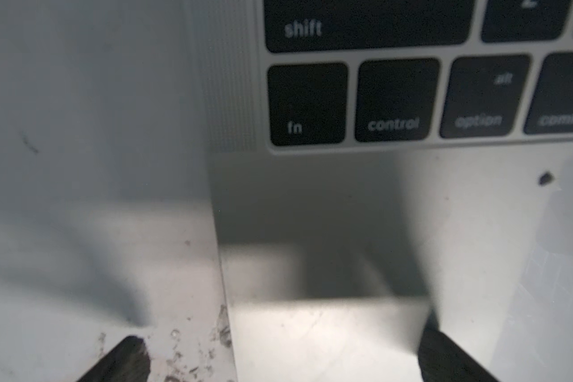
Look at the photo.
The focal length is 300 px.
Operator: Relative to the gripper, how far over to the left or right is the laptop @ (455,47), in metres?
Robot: right 0.035m
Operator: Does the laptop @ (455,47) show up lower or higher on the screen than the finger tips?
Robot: higher
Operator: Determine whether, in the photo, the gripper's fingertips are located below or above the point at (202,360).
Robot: above
